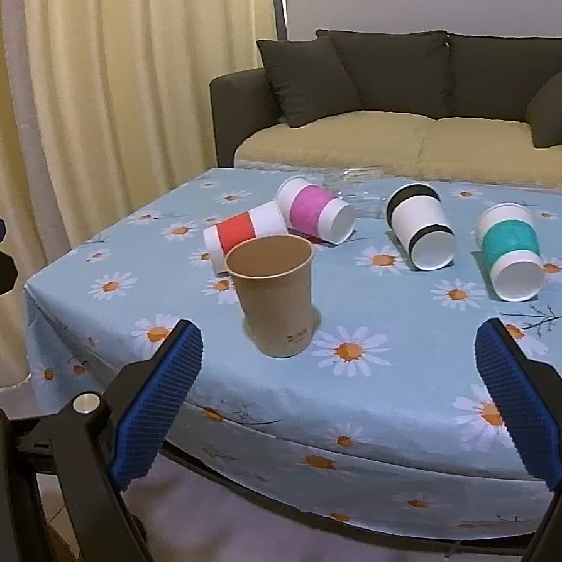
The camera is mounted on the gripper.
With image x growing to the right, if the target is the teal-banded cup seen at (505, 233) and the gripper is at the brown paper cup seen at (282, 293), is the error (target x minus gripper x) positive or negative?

positive

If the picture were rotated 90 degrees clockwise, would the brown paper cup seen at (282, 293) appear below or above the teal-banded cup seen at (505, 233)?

above

